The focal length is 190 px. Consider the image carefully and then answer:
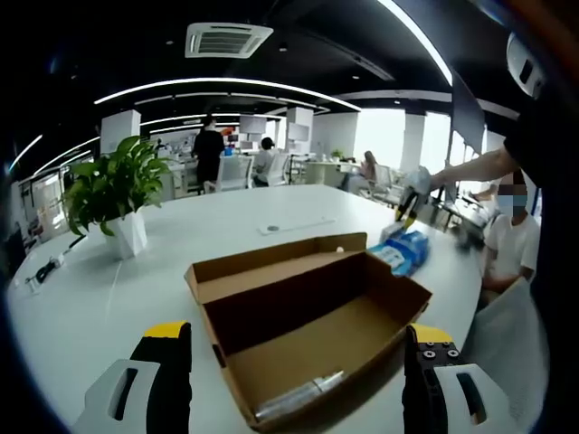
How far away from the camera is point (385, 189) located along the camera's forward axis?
2710 millimetres

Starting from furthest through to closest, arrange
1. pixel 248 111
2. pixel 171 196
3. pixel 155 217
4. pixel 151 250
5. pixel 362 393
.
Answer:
pixel 248 111, pixel 171 196, pixel 155 217, pixel 151 250, pixel 362 393

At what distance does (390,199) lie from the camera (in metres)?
2.687

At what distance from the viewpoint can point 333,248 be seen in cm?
43.2

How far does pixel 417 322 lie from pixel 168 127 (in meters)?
7.192

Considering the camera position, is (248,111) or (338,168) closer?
(338,168)

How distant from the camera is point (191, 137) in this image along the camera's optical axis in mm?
4924

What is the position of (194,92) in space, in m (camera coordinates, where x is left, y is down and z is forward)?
(2.573, -3.546, 3.129)

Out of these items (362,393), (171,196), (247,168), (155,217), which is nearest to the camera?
(362,393)

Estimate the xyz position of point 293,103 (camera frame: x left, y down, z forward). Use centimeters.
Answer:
(17.8, -405.9, 476.3)

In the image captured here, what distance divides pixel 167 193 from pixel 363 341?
3.158 m

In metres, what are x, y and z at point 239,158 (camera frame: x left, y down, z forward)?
(0.692, -0.910, 1.998)

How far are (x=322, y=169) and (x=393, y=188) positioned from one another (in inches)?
63.86

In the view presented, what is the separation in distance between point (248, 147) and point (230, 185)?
4.558 feet

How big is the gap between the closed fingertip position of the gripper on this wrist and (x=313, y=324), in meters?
0.196

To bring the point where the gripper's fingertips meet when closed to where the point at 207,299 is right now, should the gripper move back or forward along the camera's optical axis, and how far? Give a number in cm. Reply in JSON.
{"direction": "forward", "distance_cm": 8.9}

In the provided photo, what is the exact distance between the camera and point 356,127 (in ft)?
14.959

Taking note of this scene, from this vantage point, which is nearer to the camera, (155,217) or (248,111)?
(155,217)

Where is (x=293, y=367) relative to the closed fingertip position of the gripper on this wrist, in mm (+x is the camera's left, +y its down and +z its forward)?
(5, 127, 95)

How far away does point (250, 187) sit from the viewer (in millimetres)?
2284

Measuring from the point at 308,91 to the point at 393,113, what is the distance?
85.29 inches

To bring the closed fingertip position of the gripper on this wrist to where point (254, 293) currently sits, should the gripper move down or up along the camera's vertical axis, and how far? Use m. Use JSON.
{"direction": "down", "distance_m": 0.022}

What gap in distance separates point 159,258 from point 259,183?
2.483 meters

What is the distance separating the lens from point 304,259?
15.56 inches

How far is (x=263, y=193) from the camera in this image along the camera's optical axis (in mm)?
1012

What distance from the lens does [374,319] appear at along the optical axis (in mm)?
304
